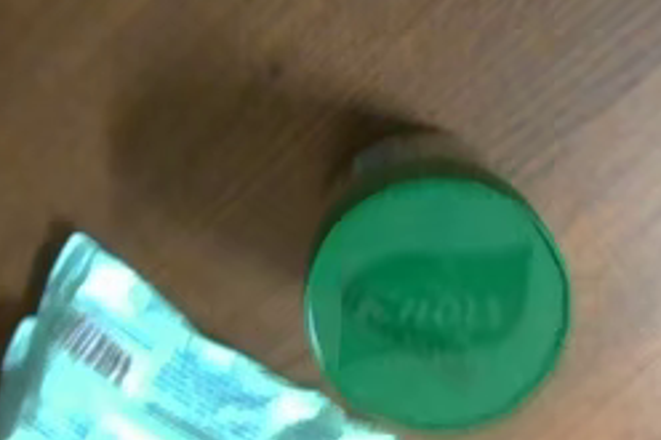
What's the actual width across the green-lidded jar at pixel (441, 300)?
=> ~2.5 inches.
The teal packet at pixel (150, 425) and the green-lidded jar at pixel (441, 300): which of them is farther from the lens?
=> The teal packet.
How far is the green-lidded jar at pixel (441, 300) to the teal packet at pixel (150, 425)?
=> ~4.6 inches.
